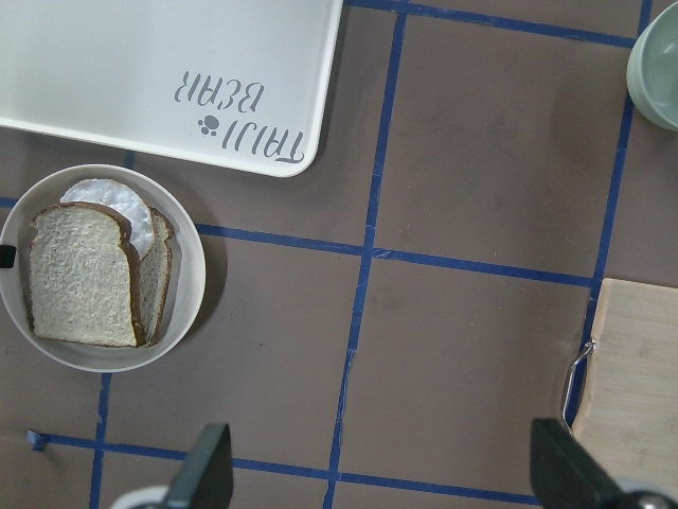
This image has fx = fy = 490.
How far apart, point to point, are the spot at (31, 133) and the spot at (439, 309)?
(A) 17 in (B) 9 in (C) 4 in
A
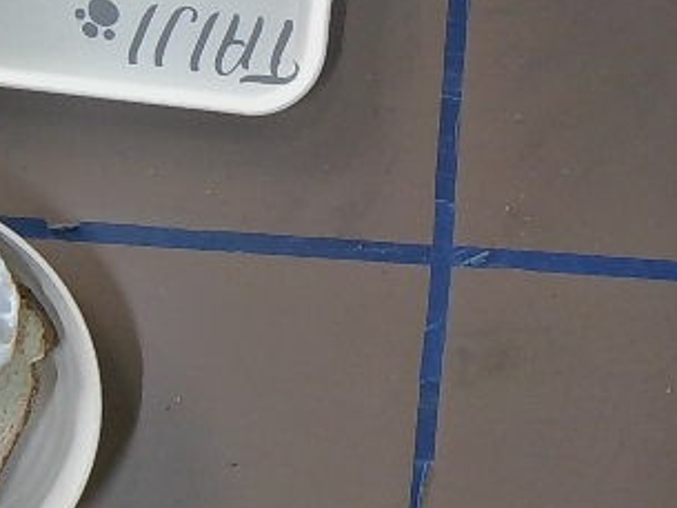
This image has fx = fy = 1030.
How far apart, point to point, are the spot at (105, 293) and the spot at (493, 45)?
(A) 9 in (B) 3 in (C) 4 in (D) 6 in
A
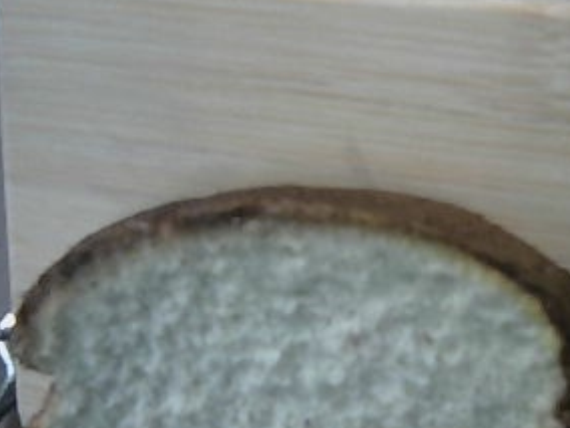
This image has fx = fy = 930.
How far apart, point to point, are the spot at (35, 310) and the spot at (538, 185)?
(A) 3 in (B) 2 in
A
